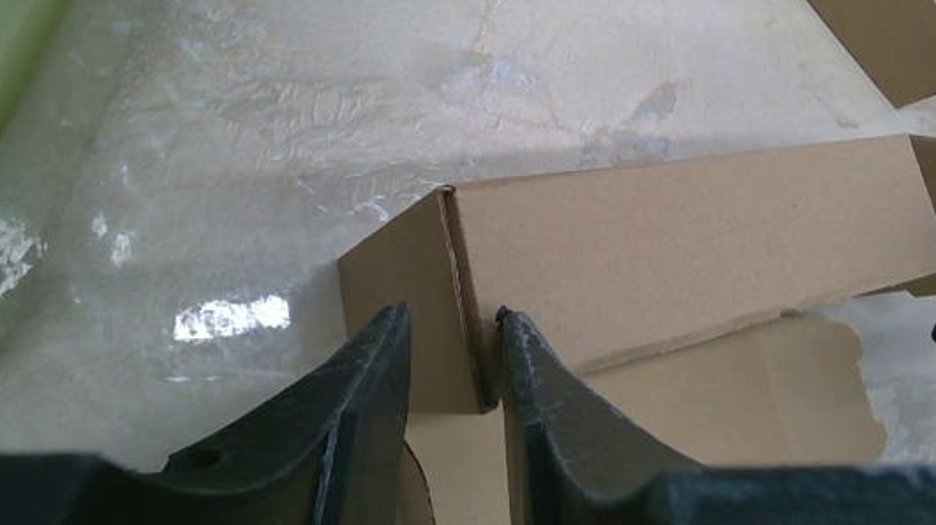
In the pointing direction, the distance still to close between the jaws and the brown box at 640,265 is 0.9 in.
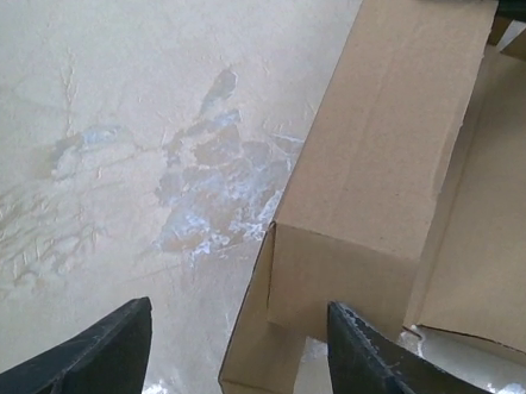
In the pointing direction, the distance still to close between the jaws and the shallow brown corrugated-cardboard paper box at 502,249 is 2.8 in.
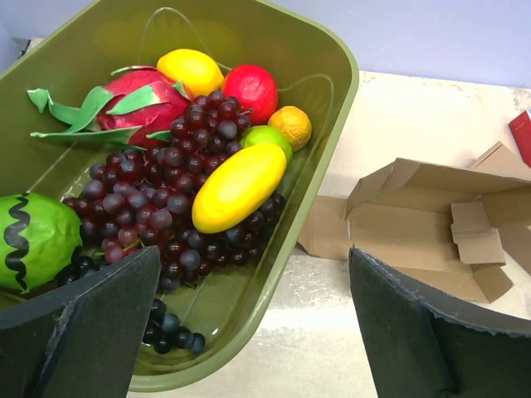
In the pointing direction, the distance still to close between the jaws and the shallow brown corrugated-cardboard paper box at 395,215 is 8.3 in.
